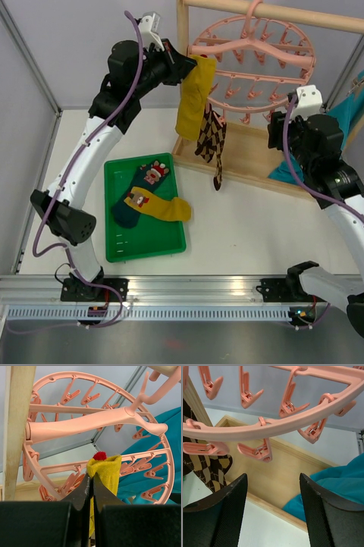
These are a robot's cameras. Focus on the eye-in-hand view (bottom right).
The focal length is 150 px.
Exercise: find the lateral displacement from the fingertips to the pink clip located at [258, 451]. Use cm. Answer in a sentence. Answer: The off-center distance of the pink clip located at [258, 451] from the gripper centerline is 1.6 centimetres left.
The pink clip located at [258, 451] — how far ahead of the fingertips along the approach axis? Use cm. Answer in a sentence. Answer: The gripper's remaining advance to be level with the pink clip located at [258, 451] is 3.1 centimetres.
